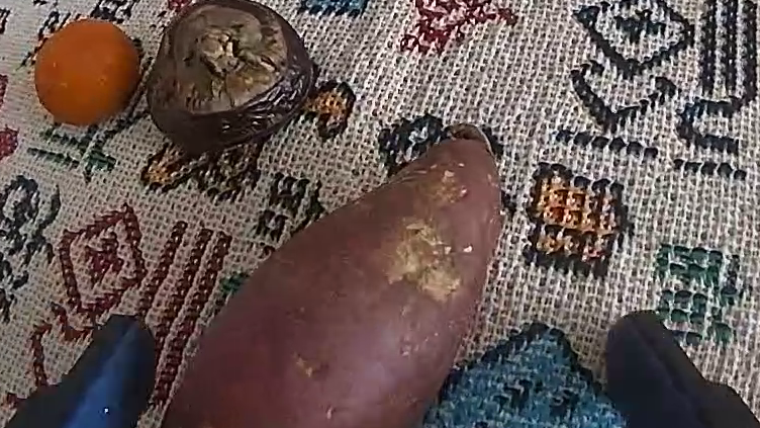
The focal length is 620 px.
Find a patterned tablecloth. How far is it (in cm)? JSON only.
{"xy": [669, 84], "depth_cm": 13.9}
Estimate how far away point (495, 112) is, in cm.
14.6
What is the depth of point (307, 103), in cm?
16.0
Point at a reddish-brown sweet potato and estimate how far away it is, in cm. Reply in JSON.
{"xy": [346, 347], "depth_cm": 9.5}
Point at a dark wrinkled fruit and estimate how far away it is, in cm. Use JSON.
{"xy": [229, 74], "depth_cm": 14.2}
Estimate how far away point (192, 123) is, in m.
0.14
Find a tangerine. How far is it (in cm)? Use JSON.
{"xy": [88, 71], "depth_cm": 16.0}
